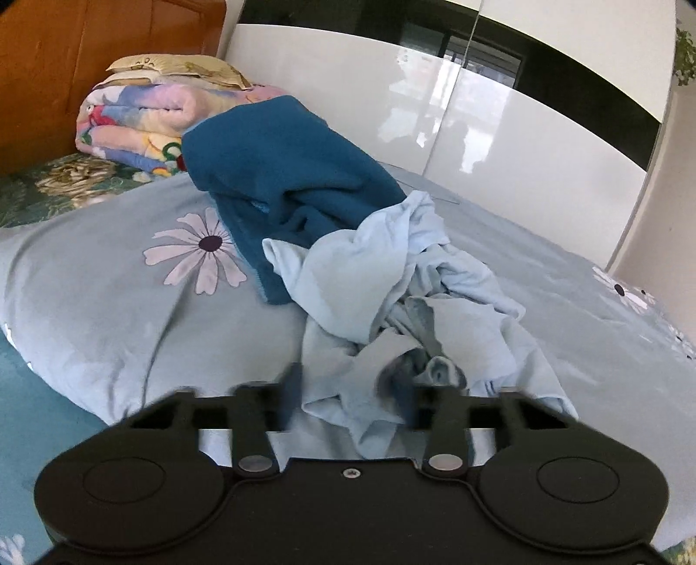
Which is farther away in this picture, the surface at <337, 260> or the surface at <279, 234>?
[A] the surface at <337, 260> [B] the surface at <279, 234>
B

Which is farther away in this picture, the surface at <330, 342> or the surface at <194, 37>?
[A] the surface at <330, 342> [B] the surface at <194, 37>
B

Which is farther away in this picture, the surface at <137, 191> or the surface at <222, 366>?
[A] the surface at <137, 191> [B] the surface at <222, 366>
A

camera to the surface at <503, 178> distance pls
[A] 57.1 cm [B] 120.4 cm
B

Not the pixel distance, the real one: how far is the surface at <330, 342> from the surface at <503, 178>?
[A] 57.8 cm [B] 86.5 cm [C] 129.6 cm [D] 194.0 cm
C

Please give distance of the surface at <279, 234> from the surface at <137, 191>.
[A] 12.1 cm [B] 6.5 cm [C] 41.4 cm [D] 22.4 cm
D

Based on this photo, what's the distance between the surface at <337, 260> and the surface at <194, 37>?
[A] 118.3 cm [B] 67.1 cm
A

